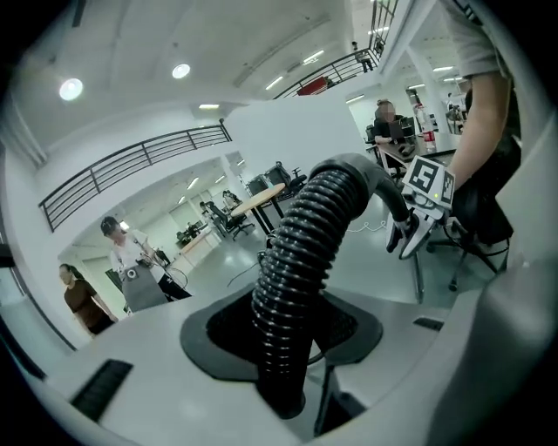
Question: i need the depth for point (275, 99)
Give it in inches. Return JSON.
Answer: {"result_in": 125.2}

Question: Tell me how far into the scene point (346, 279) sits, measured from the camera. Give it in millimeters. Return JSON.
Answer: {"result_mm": 1015}

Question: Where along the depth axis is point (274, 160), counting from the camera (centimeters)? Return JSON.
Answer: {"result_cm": 428.8}

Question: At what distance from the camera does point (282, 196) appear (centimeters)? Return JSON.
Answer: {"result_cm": 426.5}

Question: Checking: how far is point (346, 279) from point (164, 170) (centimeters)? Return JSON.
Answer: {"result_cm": 451.2}

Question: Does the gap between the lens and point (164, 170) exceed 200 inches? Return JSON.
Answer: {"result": false}

